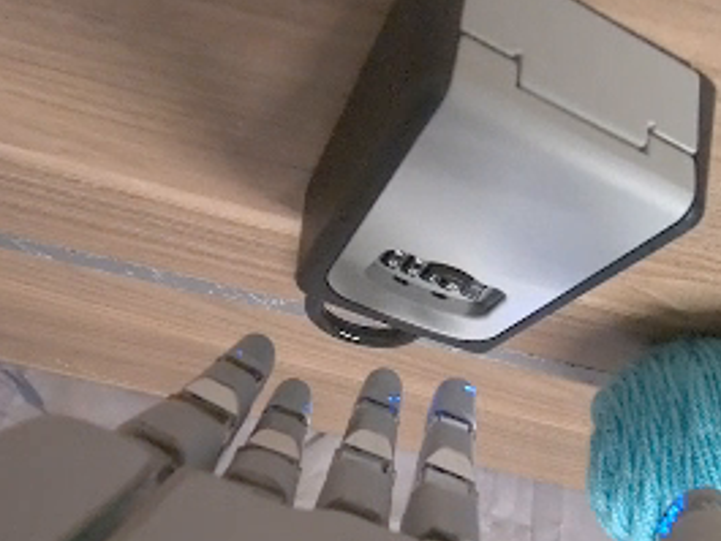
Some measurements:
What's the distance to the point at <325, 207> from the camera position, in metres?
0.21 metres
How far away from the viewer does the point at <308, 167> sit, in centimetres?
24 centimetres
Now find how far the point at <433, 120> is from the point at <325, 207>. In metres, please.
0.07 metres
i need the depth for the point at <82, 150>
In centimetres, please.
26 centimetres
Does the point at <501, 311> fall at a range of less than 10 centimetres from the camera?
No
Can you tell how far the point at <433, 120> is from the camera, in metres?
0.14 metres
